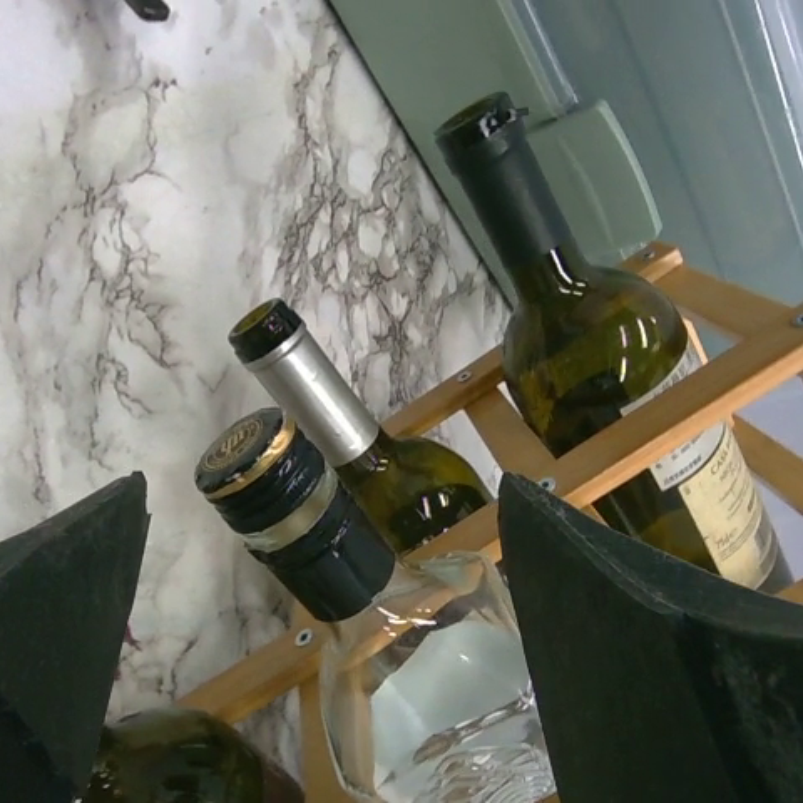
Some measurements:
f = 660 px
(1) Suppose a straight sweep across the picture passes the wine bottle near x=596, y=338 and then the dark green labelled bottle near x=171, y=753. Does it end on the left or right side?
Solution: Left
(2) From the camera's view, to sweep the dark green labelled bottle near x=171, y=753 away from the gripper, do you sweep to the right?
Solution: No
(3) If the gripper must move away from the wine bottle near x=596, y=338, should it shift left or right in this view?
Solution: Left
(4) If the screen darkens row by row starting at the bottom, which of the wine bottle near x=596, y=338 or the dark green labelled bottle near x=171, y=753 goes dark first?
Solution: The dark green labelled bottle
